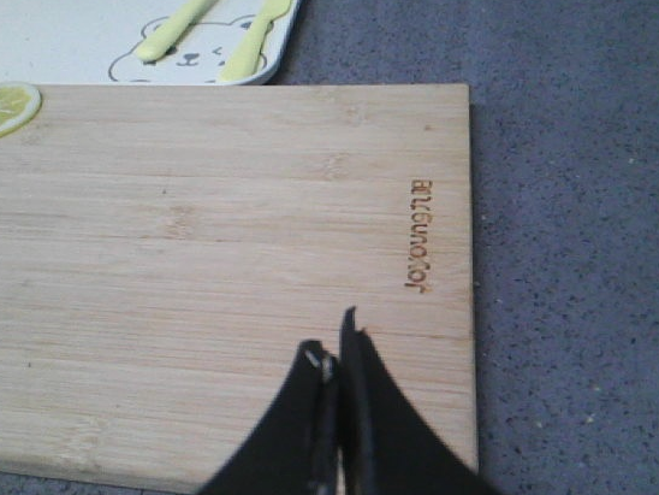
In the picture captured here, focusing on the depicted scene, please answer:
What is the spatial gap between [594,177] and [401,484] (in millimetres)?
282

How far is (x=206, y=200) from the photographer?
304 mm

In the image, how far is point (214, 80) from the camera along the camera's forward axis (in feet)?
1.323

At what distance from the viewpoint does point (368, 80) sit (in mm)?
390

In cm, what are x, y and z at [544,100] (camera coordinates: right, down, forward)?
(13.0, -8.9, 35.7)

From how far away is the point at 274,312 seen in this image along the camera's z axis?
0.254 meters

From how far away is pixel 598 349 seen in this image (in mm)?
248

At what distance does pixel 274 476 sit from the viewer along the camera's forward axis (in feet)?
0.235

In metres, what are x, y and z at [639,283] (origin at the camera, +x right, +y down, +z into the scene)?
(0.137, 0.016, 0.266)

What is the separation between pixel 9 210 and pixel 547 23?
0.365 metres

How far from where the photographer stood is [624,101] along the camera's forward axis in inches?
13.74

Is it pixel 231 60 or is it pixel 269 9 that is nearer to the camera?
pixel 231 60

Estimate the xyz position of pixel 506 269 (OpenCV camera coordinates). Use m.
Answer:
(0.083, 0.010, 0.278)

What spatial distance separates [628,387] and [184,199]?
0.718ft

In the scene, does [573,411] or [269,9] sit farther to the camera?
[269,9]

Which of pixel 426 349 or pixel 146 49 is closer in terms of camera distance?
pixel 426 349

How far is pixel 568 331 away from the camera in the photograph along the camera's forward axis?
0.833 ft

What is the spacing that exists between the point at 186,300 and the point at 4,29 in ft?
1.174

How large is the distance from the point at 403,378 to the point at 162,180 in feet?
0.562

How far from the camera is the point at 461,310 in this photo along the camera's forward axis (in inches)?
9.68

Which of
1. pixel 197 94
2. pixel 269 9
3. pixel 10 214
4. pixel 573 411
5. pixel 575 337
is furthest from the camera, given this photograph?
pixel 269 9

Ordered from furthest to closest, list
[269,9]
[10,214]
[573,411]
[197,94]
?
1. [269,9]
2. [197,94]
3. [10,214]
4. [573,411]

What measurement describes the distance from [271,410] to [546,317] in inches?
7.88
